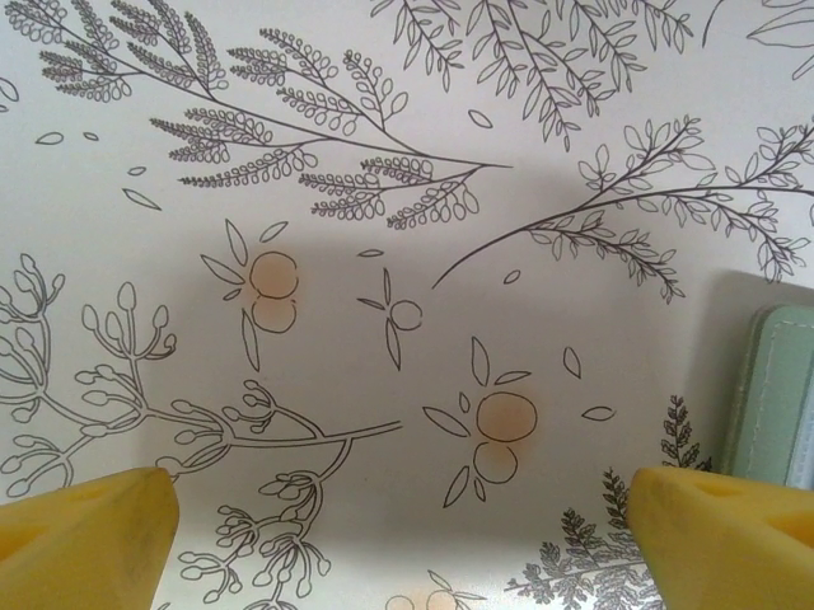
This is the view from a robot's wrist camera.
Question: How far the fingers are from the sage-green card holder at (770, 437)?
a: 5.2 cm
b: 3.6 cm
c: 7.5 cm
Answer: c

